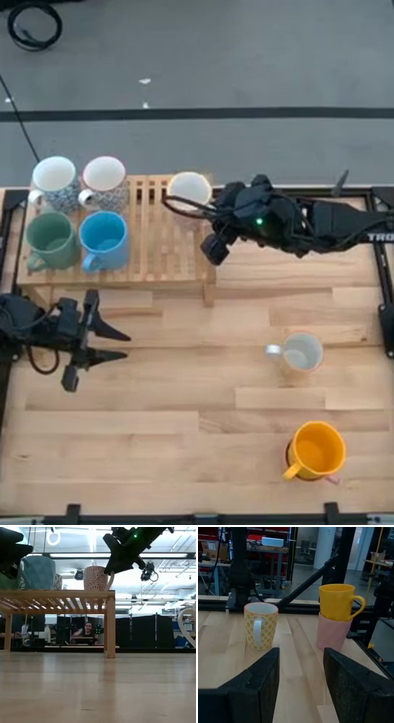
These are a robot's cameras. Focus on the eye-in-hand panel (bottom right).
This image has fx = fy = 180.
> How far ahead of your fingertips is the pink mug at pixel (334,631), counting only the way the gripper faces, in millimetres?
324 mm.
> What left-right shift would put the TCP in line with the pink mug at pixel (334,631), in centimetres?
Right 10.6 cm.
